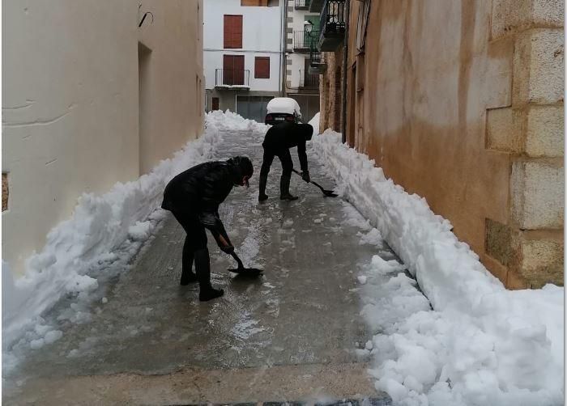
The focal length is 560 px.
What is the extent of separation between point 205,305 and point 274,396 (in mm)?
1579

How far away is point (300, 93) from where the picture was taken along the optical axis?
1265 inches

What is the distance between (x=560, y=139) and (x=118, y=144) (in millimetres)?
5037

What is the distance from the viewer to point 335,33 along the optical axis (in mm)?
14703

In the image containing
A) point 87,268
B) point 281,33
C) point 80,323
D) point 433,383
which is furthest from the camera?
point 281,33

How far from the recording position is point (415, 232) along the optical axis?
528cm

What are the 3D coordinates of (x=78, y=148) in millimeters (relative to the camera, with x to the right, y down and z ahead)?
(-1998, -532, 5457)

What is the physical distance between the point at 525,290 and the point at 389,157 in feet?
14.2

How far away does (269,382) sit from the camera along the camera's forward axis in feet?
11.1

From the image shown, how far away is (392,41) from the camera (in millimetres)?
7523

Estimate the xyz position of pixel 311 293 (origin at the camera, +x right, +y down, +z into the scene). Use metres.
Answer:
(0.25, 0.80, 4.93)

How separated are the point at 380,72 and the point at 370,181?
70.5 inches

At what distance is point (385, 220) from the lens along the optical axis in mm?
6582

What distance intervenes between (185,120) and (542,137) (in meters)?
9.90

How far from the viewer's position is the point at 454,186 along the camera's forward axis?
4945 millimetres

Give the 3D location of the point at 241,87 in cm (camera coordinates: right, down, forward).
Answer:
(-240, -663, 3222)

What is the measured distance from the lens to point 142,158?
868 centimetres

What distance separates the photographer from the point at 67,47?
5.11 meters

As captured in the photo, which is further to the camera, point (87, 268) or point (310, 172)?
point (310, 172)

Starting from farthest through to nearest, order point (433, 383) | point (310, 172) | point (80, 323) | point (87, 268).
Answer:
point (310, 172), point (87, 268), point (80, 323), point (433, 383)

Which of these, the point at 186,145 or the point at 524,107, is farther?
the point at 186,145

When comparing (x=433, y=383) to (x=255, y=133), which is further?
(x=255, y=133)

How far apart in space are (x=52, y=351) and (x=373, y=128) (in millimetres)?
6403
